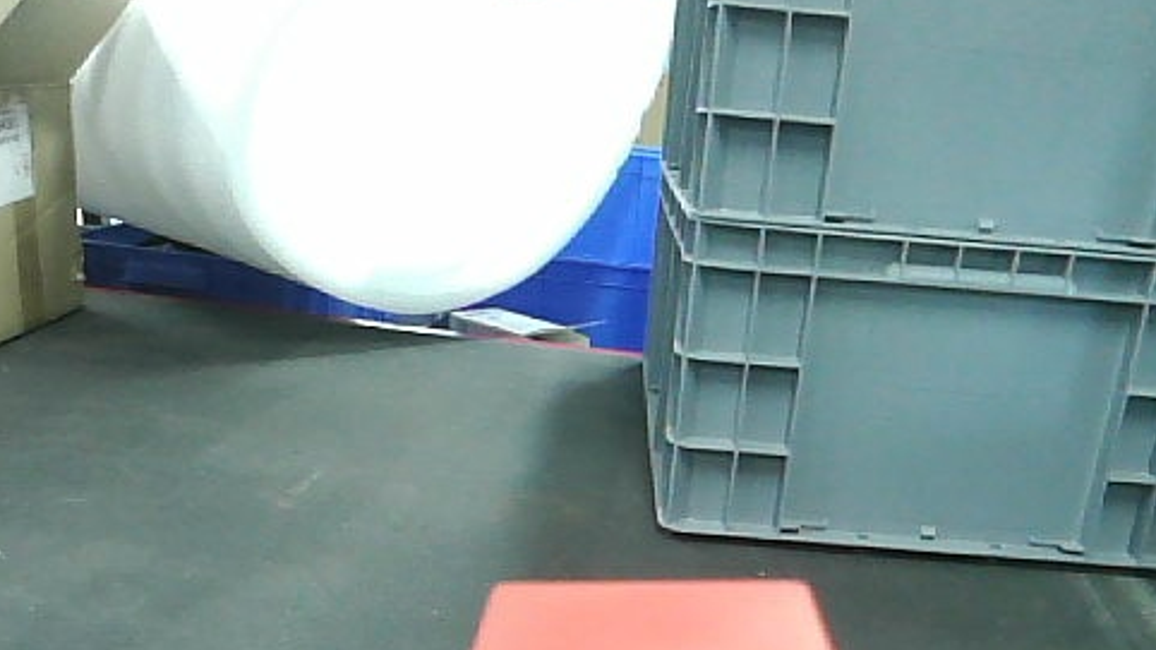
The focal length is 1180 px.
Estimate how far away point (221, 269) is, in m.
1.536
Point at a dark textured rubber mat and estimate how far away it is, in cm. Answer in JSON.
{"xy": [164, 641], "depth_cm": 66.6}
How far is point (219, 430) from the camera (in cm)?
102.5
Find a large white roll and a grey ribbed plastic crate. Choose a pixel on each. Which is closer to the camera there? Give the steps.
Large white roll: at (380, 125), depth ≈ 124.2 cm
Grey ribbed plastic crate: at (979, 281), depth ≈ 82.9 cm
Compare the depths: 82.9 < 124.2
Closer: grey ribbed plastic crate
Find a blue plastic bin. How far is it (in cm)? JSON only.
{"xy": [627, 236], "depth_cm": 169.5}
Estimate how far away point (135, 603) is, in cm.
70.6
